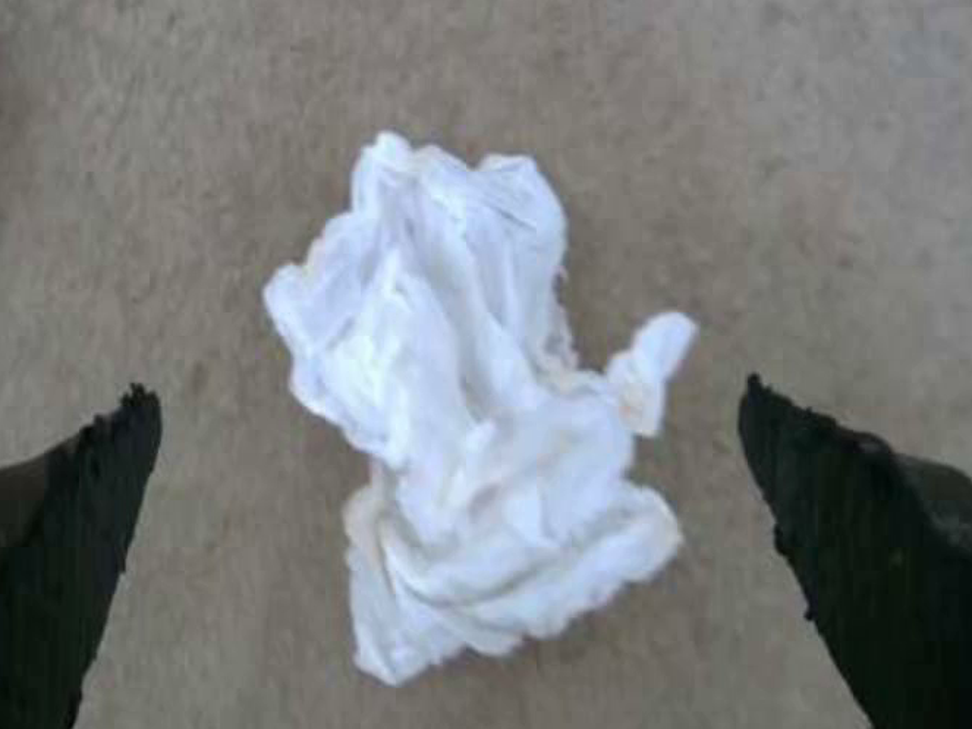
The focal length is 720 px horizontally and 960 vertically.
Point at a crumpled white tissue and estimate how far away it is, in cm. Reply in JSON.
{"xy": [478, 405], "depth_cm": 17.4}
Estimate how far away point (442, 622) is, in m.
0.169
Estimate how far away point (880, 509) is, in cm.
9.2
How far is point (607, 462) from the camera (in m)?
0.167
